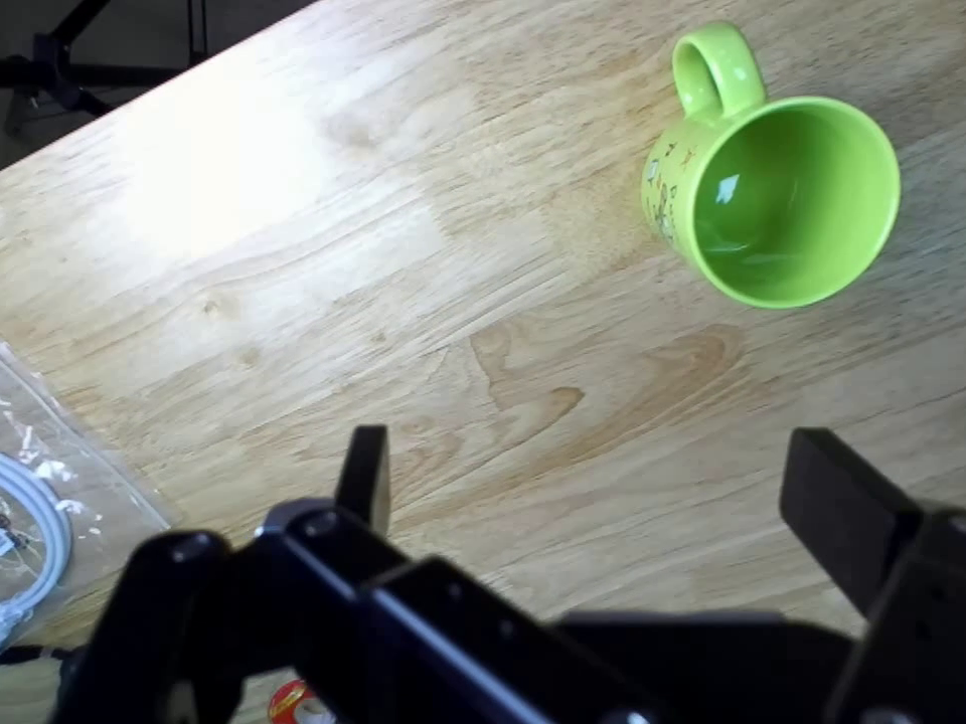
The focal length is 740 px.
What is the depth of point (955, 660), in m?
0.081
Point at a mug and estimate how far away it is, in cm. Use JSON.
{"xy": [768, 174], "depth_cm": 38.3}
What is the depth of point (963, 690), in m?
0.075
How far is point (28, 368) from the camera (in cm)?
43.7
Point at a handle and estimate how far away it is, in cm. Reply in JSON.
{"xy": [714, 66], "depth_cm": 30.0}
